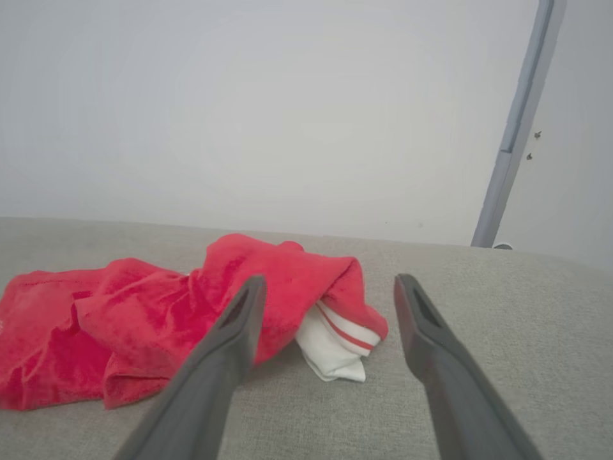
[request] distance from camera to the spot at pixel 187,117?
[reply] About 0.56 m
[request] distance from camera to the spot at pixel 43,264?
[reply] About 0.37 m
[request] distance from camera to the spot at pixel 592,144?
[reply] About 0.51 m
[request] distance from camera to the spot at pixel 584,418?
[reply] About 0.20 m
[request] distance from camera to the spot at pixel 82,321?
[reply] About 0.22 m
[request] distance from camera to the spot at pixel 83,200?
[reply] About 0.65 m
